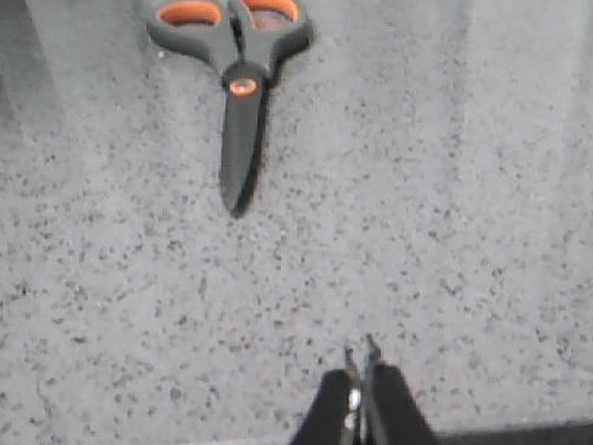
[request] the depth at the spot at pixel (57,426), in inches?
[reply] 6.9
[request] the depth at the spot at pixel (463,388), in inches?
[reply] 6.9
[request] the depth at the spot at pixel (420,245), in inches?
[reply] 8.7
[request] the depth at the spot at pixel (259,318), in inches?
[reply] 7.9
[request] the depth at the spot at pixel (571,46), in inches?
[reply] 13.6
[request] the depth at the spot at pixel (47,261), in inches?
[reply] 8.9
